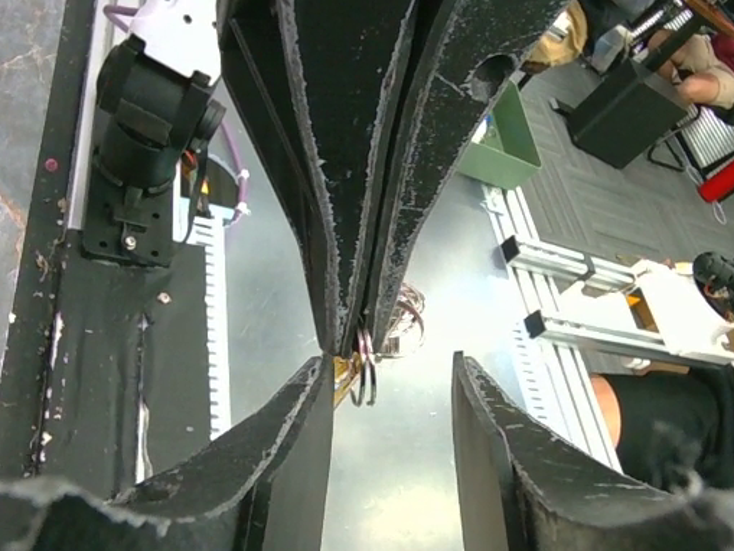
Compute the depth of the spot at pixel column 537, row 283 in camera coordinates. Answer: Looking through the camera, the spot at pixel column 537, row 283 is about 81.0 centimetres away.
Taking depth into account, what's the distance between the spot at pixel column 446, row 472 and the spot at pixel column 571, row 486? Answer: Taking depth into account, the spot at pixel column 446, row 472 and the spot at pixel column 571, row 486 are 52.6 centimetres apart.
Give me the range from the camera to the spot at pixel column 293, row 511. Answer: The camera sees the spot at pixel column 293, row 511 at a depth of 8.2 centimetres.
Find the real distance, not the image one, between the spot at pixel column 293, row 511 and the spot at pixel column 169, row 150. Answer: A string stretched from the spot at pixel column 293, row 511 to the spot at pixel column 169, row 150 would measure 47.7 centimetres.
How far is the spot at pixel column 248, row 515 from where the picture was taken? Answer: The camera sees the spot at pixel column 248, row 515 at a depth of 6.1 centimetres.
Which is closer to the camera if you compare the spot at pixel column 287, row 344 and the spot at pixel column 571, row 486? Answer: Measured from the camera, the closer of the spot at pixel column 287, row 344 and the spot at pixel column 571, row 486 is the spot at pixel column 571, row 486.
What's the depth of the spot at pixel column 446, row 472 in this frame? Answer: The estimated depth of the spot at pixel column 446, row 472 from the camera is 56.9 centimetres.
In the actual world, the spot at pixel column 287, row 344 is how far from the spot at pixel column 537, row 283? Answer: Straight-line distance, the spot at pixel column 287, row 344 to the spot at pixel column 537, row 283: 39.2 centimetres.
